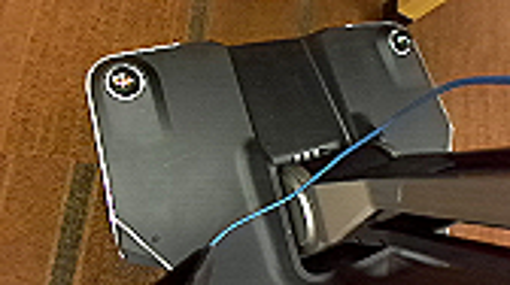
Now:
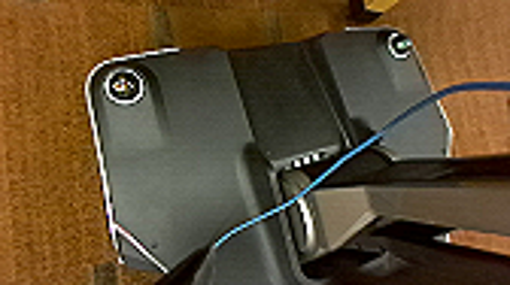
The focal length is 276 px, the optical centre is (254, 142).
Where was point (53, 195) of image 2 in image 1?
[59, 87]
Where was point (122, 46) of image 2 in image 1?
out of view
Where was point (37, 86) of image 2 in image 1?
out of view
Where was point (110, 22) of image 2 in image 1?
out of view
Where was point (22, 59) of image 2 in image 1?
out of view
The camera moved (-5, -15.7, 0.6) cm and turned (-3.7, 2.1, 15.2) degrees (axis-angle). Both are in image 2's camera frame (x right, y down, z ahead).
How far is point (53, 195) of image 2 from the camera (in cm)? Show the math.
In image 1: (59, 87)
Lens distortion: small
Corrected for the turn = (59, 87) rotated by (3.7, -2.1, -15.2) degrees = (31, 123)
Disparity in y = 123 - 195 = -72 px
Pixels from centre = 123 - 142 = -19 px
Depth = (focal length * move down - pixels from centre * move ahead) / disparity = (276 * (-15.7) - (-19) * 0.6) / (-72) = (-4333.2 - (-11.4)) / (-72) = -4321.8 / (-72) = 60.0 cm
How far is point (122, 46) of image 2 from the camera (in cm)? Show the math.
In image 1: out of view, so can't triangulate
Depth by eye ~ 67.0 cm
